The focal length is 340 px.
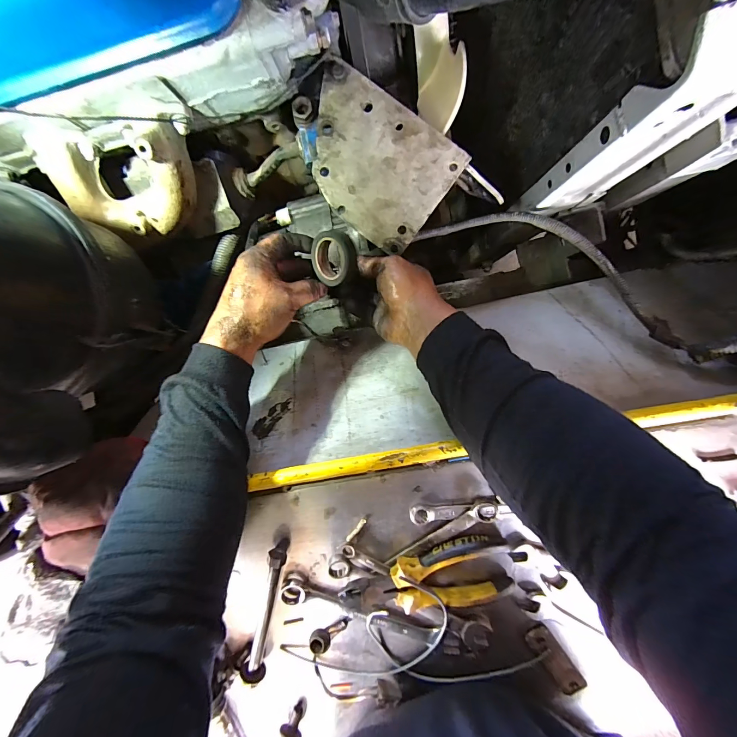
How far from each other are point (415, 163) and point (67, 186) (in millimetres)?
409

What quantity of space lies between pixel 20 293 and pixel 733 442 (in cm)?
61.4

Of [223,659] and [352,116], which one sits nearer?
[223,659]

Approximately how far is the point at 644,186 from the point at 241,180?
1.583 ft

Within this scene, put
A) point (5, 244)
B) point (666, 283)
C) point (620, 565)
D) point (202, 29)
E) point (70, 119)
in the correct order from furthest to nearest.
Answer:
point (666, 283)
point (70, 119)
point (202, 29)
point (5, 244)
point (620, 565)

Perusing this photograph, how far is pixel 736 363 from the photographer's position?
1.070 ft

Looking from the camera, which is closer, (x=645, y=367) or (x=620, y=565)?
(x=620, y=565)

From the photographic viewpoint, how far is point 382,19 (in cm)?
26.7

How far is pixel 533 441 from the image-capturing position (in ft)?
0.790

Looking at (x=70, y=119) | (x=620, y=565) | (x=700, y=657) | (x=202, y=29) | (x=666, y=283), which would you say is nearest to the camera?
(x=700, y=657)

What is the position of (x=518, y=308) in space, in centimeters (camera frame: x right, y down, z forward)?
(19.7, -7.9, 45.1)

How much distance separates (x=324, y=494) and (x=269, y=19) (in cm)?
45.3

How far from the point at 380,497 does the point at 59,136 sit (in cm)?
52.4

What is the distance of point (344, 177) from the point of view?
40.3cm

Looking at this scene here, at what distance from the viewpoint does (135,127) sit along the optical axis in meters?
0.372

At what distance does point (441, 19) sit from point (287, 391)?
48.4 centimetres

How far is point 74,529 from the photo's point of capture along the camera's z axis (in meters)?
0.315

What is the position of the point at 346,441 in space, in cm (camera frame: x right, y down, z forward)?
(-2.4, 7.8, 36.6)

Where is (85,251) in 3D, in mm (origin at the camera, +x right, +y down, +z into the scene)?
(-266, -110, 322)

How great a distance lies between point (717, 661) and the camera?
0.466ft

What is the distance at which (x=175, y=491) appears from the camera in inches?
10.46

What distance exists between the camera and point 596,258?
0.372m

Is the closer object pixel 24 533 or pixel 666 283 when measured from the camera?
pixel 24 533
